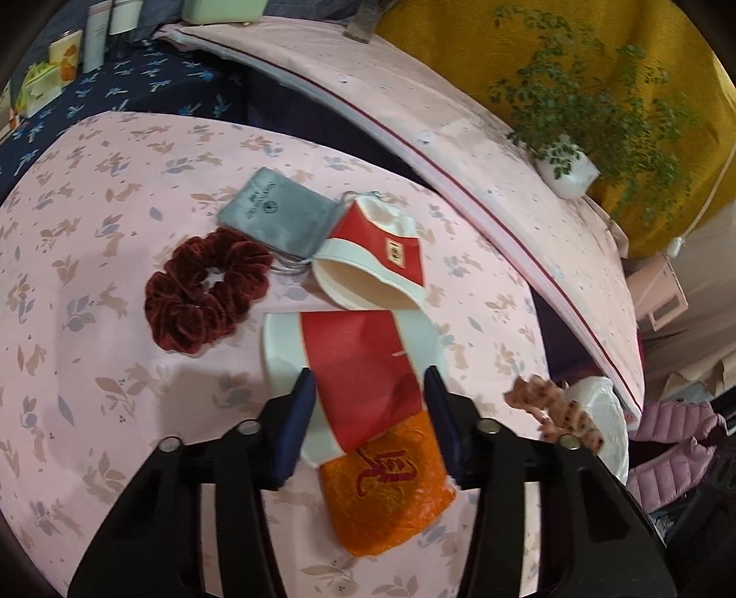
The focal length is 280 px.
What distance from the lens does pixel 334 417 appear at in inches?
4.83

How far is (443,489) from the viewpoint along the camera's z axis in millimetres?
135

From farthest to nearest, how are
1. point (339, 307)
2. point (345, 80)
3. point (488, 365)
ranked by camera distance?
point (345, 80)
point (488, 365)
point (339, 307)

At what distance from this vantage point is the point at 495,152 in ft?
1.506

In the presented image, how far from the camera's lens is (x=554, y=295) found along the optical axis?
1.059 ft

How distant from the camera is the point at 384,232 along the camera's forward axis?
0.216 metres

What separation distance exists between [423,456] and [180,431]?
13.7cm

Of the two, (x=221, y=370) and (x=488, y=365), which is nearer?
(x=221, y=370)

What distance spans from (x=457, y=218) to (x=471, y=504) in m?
0.302

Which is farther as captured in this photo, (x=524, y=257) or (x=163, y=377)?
(x=524, y=257)

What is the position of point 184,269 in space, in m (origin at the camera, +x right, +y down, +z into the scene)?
(-0.104, -0.016, 0.134)

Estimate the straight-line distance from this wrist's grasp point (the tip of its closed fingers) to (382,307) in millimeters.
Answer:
73

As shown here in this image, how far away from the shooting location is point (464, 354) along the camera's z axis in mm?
227

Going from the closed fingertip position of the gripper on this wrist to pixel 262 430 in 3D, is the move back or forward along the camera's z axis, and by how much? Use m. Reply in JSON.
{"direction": "back", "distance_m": 0.056}

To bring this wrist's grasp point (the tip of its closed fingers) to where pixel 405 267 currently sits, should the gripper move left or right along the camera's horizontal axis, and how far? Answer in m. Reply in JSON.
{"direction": "right", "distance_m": 0.027}

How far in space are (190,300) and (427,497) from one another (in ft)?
0.572

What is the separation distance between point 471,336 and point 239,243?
0.200m

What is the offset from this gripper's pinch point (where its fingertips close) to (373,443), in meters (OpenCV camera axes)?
(0.003, 0.045, 0.011)

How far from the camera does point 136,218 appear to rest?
155mm

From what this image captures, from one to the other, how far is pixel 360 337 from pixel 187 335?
89 mm

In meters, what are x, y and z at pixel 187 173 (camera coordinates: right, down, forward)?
(-0.158, -0.109, 0.191)

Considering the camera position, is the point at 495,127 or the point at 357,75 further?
the point at 495,127

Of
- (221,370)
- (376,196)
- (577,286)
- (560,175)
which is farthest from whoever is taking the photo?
(560,175)

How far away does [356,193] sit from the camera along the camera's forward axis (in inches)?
10.27

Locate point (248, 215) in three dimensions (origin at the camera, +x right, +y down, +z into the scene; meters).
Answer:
(-0.089, -0.061, 0.189)

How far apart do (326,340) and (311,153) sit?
219 millimetres

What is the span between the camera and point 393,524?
0.390 feet
